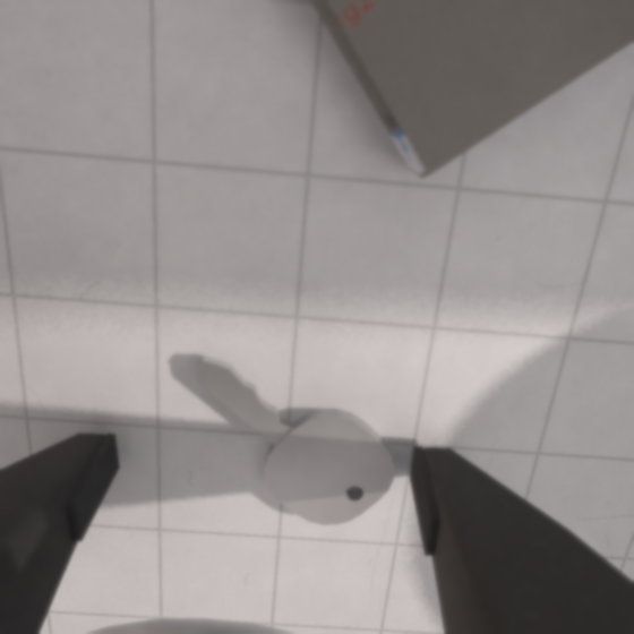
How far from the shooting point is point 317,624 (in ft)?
0.472

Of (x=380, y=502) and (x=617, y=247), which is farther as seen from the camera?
(x=380, y=502)

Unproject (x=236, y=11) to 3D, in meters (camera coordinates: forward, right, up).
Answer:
(0.094, -0.013, 0.050)

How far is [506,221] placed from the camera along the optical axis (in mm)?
107

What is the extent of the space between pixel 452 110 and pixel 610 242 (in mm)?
44

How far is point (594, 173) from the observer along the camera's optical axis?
0.104 metres

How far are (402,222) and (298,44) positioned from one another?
0.036m

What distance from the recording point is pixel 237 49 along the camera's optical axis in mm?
96

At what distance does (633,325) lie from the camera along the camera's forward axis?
0.378 ft

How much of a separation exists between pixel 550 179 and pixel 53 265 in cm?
9.4

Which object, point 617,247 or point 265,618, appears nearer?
point 617,247

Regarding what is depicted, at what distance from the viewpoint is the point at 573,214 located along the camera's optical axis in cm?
10.7

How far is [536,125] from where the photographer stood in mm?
101

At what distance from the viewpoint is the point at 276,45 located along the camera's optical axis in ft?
0.315

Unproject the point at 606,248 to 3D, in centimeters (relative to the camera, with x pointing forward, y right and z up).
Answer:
(10.9, 5.5, 1.3)
